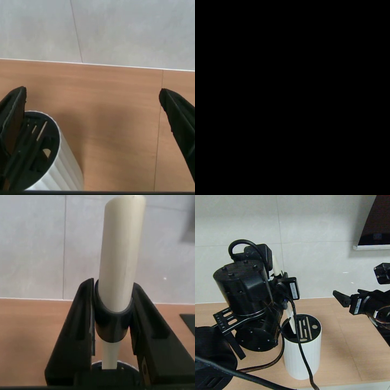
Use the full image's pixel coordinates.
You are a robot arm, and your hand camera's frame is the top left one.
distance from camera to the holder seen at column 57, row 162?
26.2 cm from the camera.
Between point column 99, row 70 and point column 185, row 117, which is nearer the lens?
Point column 185, row 117 is closer.
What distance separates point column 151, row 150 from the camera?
Looks like 46.0 cm.
